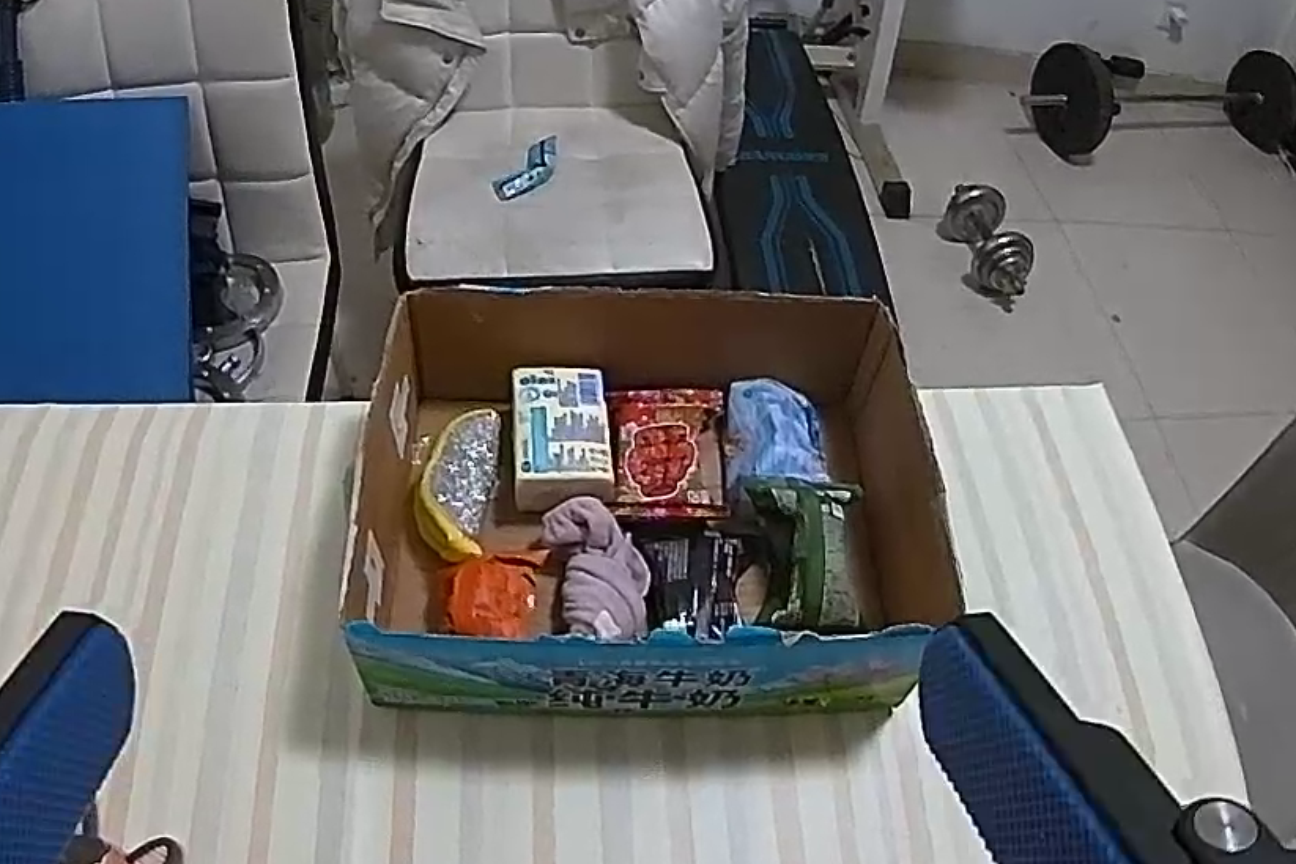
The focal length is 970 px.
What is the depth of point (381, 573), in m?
0.56
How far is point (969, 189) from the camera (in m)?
1.84
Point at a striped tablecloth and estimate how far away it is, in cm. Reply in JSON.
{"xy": [139, 529], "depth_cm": 63.2}
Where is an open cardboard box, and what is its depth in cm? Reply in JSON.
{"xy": [651, 679], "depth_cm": 48.9}
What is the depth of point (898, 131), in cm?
211.9
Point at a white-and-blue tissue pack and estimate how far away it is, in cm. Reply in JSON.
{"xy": [559, 435], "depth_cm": 61.4}
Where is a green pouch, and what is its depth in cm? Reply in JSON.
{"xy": [808, 553], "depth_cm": 54.1}
